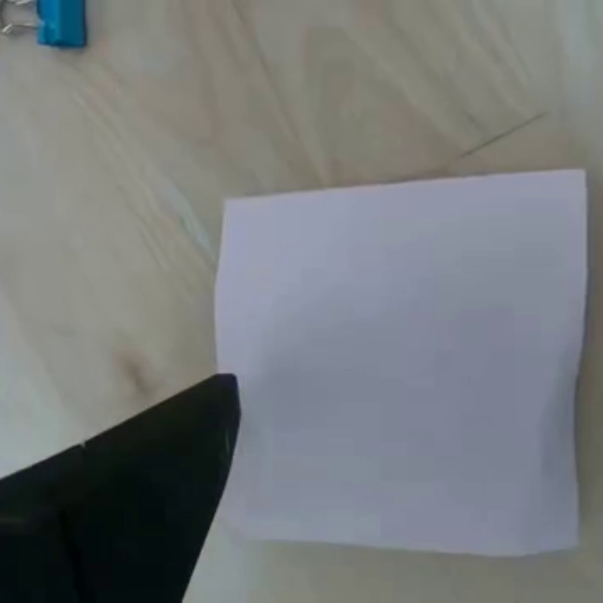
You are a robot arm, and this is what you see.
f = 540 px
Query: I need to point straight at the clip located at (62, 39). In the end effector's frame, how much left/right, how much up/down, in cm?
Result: 7.5 to the left and 6.8 up
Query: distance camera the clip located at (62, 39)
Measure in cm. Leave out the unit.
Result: 10.7
